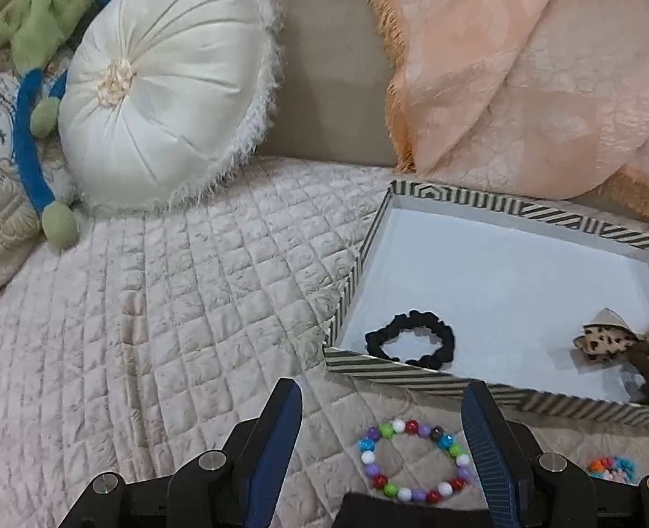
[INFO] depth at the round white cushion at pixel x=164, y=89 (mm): 414
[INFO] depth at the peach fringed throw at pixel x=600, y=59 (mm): 317
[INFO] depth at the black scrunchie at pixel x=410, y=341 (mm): 295
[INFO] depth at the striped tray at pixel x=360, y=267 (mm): 333
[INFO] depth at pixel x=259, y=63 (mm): 433
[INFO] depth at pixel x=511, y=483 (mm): 62
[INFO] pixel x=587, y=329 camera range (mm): 246
